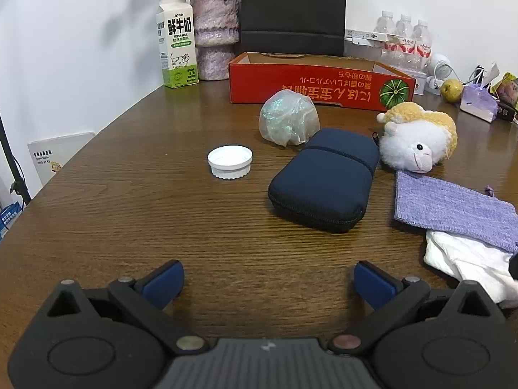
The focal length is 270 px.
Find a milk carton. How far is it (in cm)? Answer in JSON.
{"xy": [176, 34], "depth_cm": 51.6}
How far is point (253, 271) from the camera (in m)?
0.161
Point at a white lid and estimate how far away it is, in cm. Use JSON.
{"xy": [230, 162], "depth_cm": 23.8}
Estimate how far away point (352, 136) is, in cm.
25.6
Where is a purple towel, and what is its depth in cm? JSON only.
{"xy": [430, 203], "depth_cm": 20.6}
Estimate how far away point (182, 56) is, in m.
0.555
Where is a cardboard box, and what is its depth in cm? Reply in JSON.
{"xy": [343, 81], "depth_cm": 41.0}
